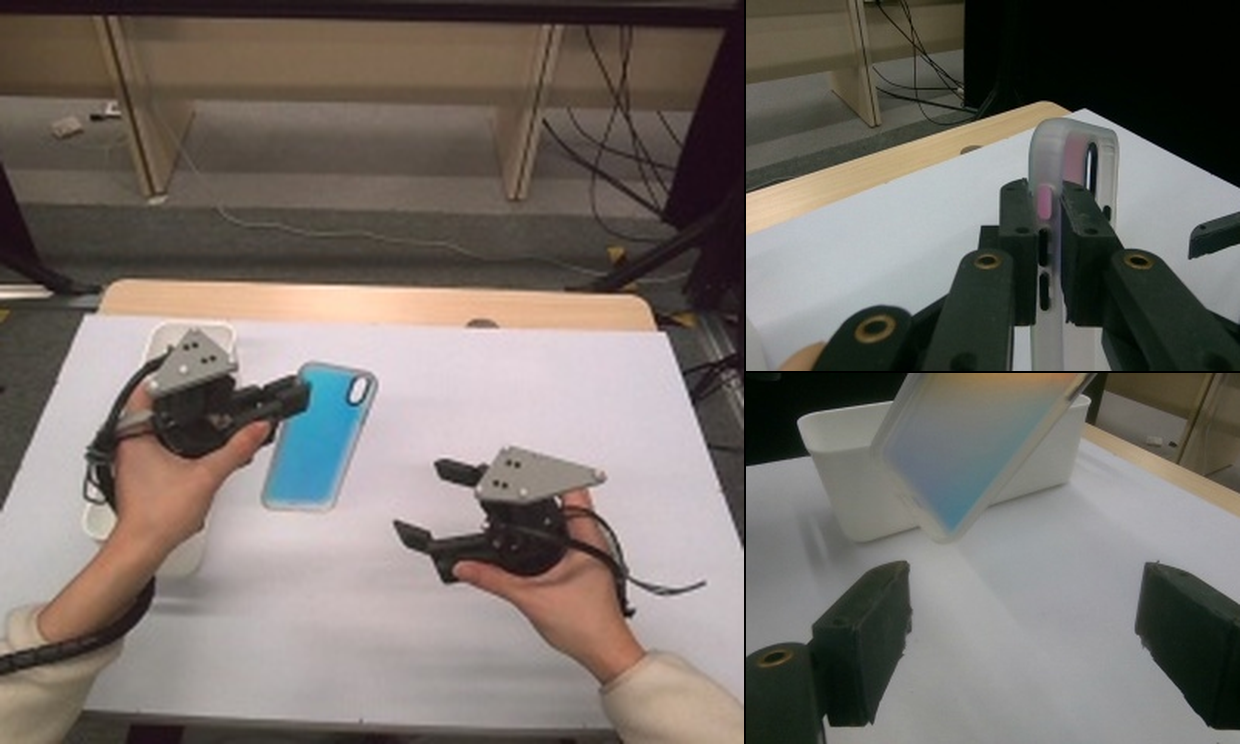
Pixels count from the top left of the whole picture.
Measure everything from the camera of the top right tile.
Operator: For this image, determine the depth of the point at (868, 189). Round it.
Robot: That's 18 in.
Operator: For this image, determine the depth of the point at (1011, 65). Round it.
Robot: That's 56 in.
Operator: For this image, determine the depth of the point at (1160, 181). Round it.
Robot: That's 18 in.
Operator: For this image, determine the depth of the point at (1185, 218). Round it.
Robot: That's 16 in.
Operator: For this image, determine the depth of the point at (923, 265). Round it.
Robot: That's 13 in.
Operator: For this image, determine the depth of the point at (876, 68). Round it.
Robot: That's 90 in.
